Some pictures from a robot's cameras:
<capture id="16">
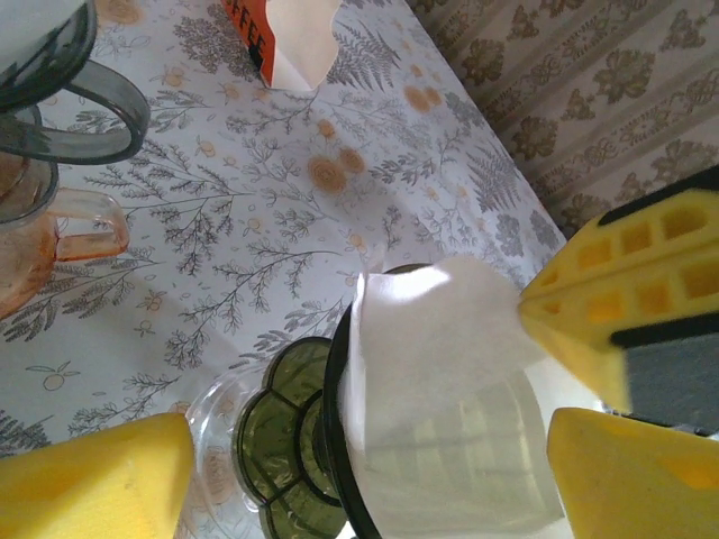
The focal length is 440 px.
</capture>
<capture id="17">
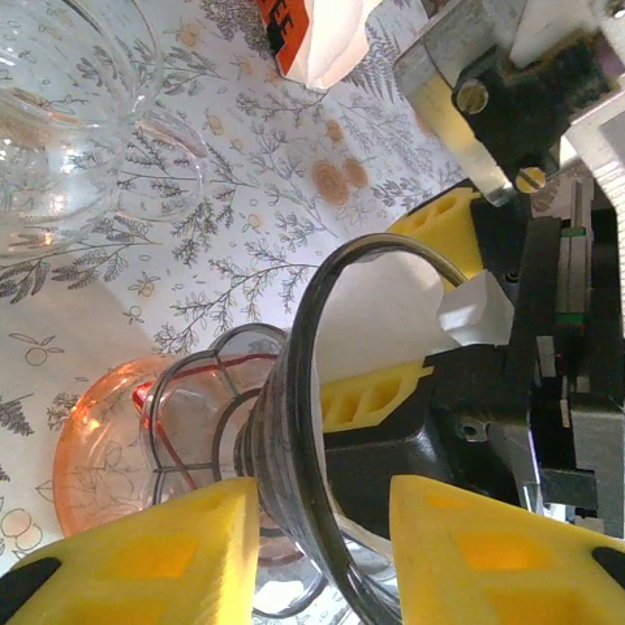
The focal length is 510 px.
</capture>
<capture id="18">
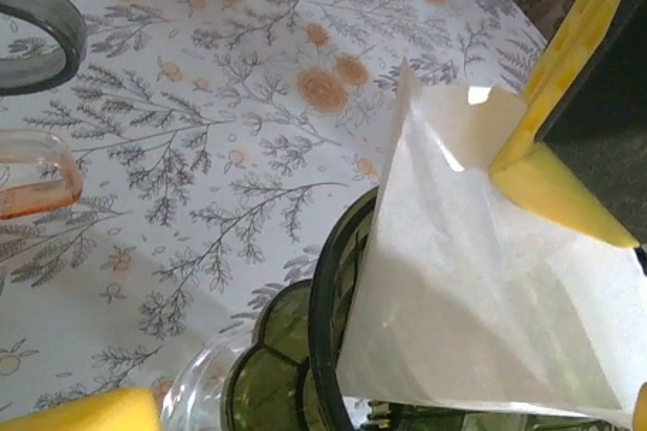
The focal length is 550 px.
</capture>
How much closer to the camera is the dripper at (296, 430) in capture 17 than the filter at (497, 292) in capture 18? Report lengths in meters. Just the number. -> 0.030
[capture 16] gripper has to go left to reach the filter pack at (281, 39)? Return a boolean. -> True
